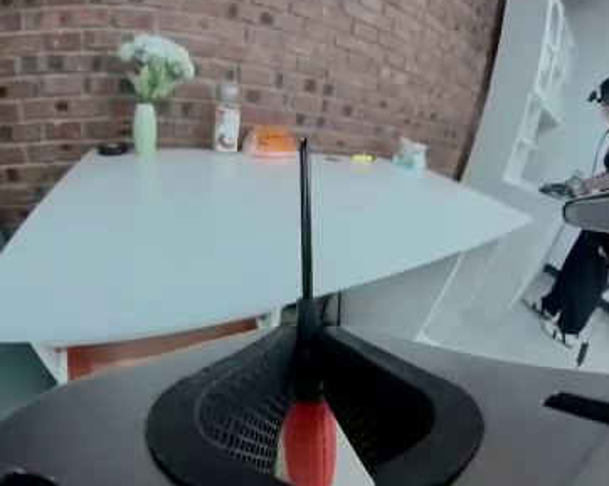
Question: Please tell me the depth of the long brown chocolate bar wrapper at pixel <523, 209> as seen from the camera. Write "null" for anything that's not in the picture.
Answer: null

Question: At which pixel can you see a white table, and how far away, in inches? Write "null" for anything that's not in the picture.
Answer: <212, 237>, 12.7 inches

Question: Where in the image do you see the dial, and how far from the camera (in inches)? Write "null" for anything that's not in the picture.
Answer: null

